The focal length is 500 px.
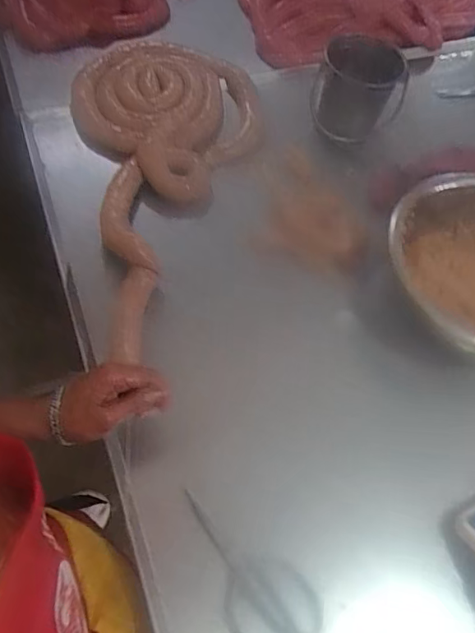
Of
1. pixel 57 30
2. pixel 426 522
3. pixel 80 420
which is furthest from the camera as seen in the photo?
pixel 57 30

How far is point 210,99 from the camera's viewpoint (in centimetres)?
87.0

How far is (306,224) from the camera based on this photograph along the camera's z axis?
78.3 cm

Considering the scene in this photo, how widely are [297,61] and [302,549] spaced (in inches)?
34.21

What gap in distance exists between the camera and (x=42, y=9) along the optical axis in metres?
0.94

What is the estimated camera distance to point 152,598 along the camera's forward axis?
54.4 centimetres

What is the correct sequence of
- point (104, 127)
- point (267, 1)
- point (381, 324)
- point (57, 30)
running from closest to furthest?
point (381, 324) < point (104, 127) < point (57, 30) < point (267, 1)

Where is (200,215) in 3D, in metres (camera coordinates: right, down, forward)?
(-0.056, -0.154, 0.765)

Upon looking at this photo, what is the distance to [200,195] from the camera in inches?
31.05

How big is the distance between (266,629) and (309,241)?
19.99 inches

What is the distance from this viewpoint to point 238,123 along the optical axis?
87.2 cm

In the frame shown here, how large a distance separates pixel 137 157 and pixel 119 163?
30 millimetres

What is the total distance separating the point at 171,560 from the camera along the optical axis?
562 millimetres

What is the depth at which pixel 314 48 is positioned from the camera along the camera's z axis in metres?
1.00

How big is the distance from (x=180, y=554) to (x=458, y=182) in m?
0.64

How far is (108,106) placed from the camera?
840mm

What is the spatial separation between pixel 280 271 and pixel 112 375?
0.32 meters

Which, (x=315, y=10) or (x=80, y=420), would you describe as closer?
(x=80, y=420)

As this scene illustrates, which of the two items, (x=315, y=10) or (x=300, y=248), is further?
(x=315, y=10)

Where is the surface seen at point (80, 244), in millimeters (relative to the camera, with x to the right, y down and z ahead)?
(-228, -104, 726)

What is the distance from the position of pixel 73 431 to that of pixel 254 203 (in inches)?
18.19

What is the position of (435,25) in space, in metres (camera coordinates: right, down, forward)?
(0.402, -0.593, 1.017)

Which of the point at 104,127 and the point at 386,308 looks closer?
the point at 386,308
